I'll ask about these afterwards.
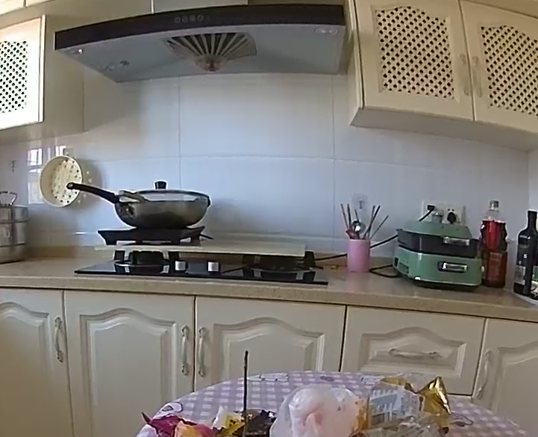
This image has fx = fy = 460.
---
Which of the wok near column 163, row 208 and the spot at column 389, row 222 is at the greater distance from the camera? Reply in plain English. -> When the wok near column 163, row 208 and the spot at column 389, row 222 are compared by camera distance, the farther is the spot at column 389, row 222.
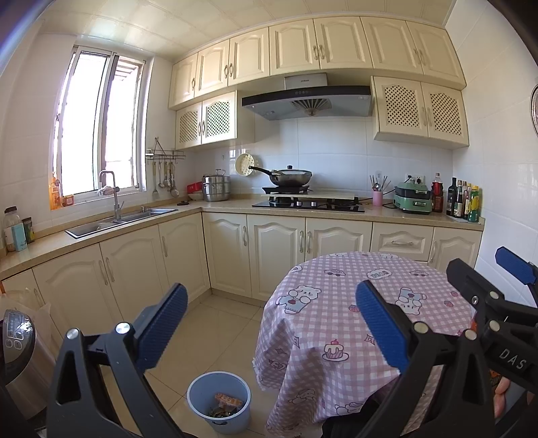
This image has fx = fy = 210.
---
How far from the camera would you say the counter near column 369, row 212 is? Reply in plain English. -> From the lens, the counter near column 369, row 212 is about 118 cm away.
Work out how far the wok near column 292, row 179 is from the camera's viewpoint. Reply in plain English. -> In this image, the depth of the wok near column 292, row 179 is roughly 149 cm.
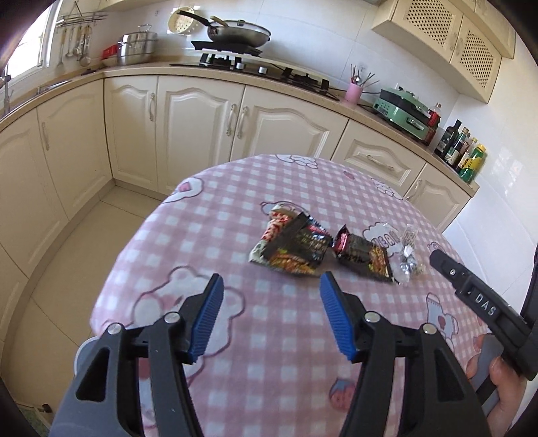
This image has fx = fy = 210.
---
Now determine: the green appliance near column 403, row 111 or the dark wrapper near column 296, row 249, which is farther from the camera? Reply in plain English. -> In this photo, of the green appliance near column 403, row 111 and the dark wrapper near column 296, row 249, the more distant one is the green appliance.
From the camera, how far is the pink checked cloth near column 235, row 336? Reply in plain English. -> The distance between the lens and the pink checked cloth near column 235, row 336 is 14 cm.
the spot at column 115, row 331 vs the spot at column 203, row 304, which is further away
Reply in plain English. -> Between the spot at column 115, row 331 and the spot at column 203, row 304, the object deeper in the scene is the spot at column 203, row 304.
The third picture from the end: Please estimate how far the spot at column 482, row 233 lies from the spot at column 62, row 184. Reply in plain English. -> The distance of the spot at column 482, row 233 from the spot at column 62, row 184 is about 169 cm.
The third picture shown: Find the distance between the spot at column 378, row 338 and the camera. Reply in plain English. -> Looking through the camera, the spot at column 378, row 338 is about 6 cm away.
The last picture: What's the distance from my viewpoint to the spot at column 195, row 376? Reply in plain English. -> The z-distance from the camera to the spot at column 195, row 376 is 11 cm.
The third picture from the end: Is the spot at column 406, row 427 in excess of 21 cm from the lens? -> Yep.
